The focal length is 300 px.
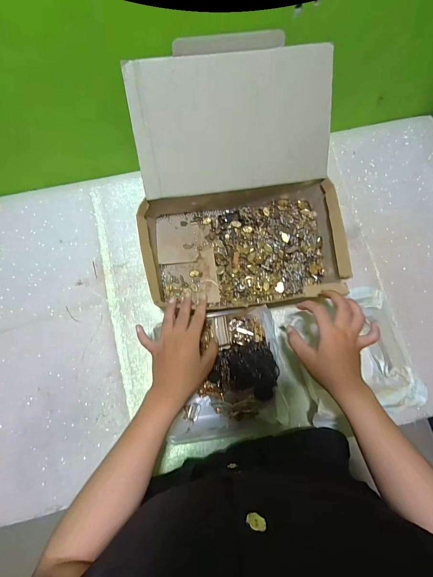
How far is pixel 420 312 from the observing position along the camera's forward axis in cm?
57.2

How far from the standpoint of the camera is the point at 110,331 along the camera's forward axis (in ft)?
1.84

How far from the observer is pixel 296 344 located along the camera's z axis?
408mm

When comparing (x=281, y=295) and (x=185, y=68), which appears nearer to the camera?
(x=185, y=68)

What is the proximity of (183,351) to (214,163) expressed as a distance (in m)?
0.31

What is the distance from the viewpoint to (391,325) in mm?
574

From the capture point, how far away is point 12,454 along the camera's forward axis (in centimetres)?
49.9

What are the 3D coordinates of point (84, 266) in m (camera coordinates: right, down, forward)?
(-0.262, -0.043, 0.587)

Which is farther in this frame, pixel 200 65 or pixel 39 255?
pixel 39 255

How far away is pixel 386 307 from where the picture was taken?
581 mm

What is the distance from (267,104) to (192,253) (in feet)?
0.91

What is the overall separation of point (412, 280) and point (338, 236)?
21.8cm

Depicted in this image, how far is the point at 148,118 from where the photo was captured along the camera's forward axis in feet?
1.46

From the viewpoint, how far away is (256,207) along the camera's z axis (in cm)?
60.1

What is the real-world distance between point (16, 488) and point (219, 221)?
1.911 ft

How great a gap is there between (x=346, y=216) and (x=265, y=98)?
29.4 centimetres

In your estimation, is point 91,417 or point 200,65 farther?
point 91,417

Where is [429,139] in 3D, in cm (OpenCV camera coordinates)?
(45.7, -32.0, 63.5)

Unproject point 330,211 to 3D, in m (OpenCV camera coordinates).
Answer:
(0.198, -0.134, 0.516)

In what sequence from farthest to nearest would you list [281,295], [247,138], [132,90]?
[281,295] → [247,138] → [132,90]

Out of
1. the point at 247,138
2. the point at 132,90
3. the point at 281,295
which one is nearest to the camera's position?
the point at 132,90

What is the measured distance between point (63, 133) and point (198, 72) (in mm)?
270

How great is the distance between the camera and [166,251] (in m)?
0.58
